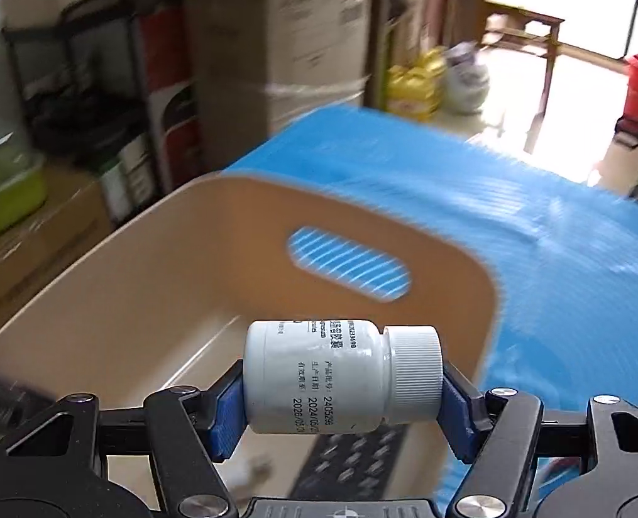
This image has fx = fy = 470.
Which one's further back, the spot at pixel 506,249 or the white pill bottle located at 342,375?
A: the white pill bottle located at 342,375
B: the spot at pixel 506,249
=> B: the spot at pixel 506,249
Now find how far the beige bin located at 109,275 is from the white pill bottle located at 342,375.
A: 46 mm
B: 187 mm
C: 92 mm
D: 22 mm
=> B: 187 mm
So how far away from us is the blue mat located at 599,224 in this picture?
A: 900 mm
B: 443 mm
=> B: 443 mm
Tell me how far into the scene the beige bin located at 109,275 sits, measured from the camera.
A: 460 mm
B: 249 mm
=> B: 249 mm
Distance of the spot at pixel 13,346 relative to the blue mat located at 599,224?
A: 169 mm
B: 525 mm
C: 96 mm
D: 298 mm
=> B: 525 mm
